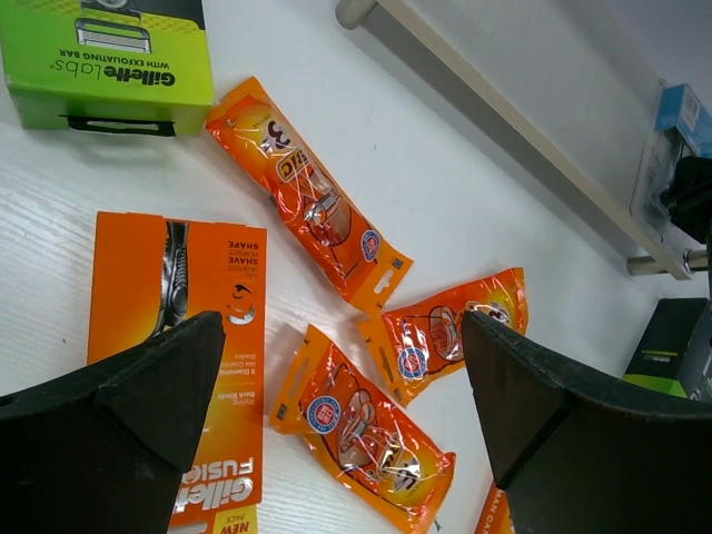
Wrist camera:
How far left/right must the TCP travel to sit in line with the orange box at (161, 269)? Use centimetres. Answer in JSON. Positive means right.
Answer: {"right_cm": -10.9}
Check: the lime-green box at (100, 66) lies to the left of the end effector? Answer in JSON.
Answer: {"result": true}
Looking at the image, is the orange foil packet at (414, 342) situated on the gripper's left or right? Answer in JSON.
Answer: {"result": "right"}
